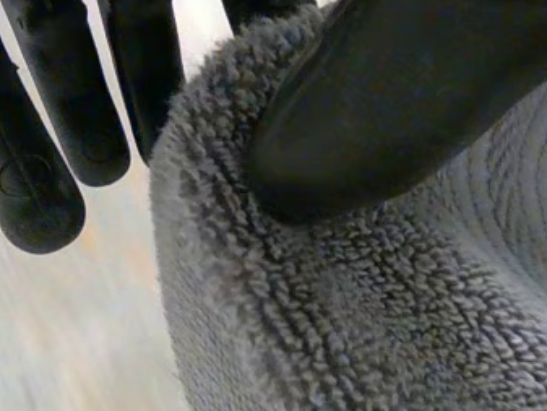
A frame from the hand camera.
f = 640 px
What's the distance between the point at [143, 361] and the point at [52, 307] in millimeters? Digits only. -> 88
What's the distance from my viewpoint to the point at [185, 4] in millimeters? Digits only. -> 614
dist the point at [171, 392] to the point at [185, 4] in millimeters? Digits only. -> 361
What depth does the camera see the point at [143, 361] at in millimeters? Digits only. -> 502
Compute the depth of the point at [80, 260] in camera coordinates. Answer in millimeters. Digits only. -> 522
Please estimate how far the point at [137, 288] lies from the point at [107, 309]. Answer in millimeters. Digits only. -> 29
From where this photo was taken, how far away is the point at [52, 307] in millimeters? Digits only. -> 511
